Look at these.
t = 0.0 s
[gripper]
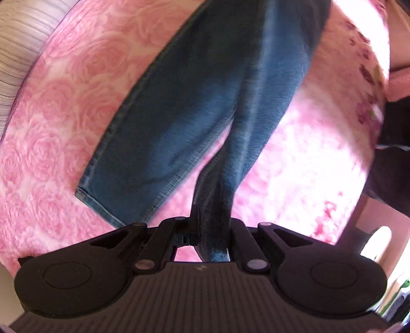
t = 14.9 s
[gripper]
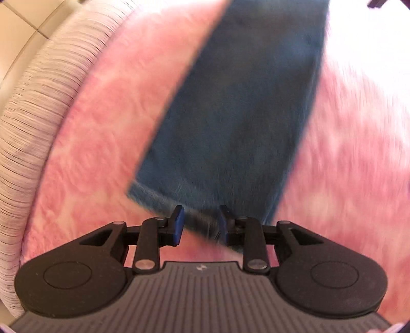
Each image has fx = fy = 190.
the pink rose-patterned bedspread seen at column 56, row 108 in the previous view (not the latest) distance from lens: 280 millimeters.
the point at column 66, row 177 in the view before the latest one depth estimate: 291 millimeters.
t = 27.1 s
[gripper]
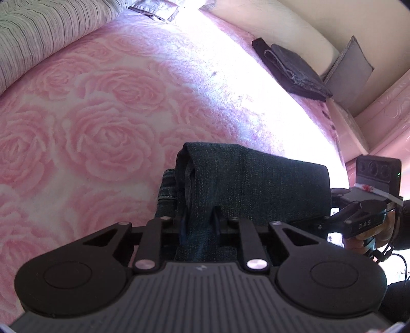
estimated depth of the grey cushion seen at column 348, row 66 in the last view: 702 millimeters.
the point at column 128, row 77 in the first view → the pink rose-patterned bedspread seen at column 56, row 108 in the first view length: 165 millimeters.
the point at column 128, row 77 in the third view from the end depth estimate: 286 millimeters.
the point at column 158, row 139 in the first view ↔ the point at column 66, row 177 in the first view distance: 199 millimeters.
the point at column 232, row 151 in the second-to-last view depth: 180 millimeters.
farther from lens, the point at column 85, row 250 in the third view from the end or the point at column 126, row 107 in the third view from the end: The point at column 126, row 107 in the third view from the end.
